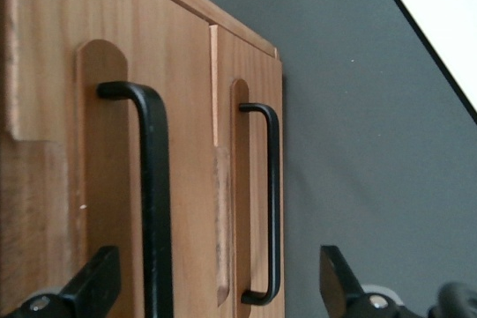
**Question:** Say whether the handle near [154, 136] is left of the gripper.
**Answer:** yep

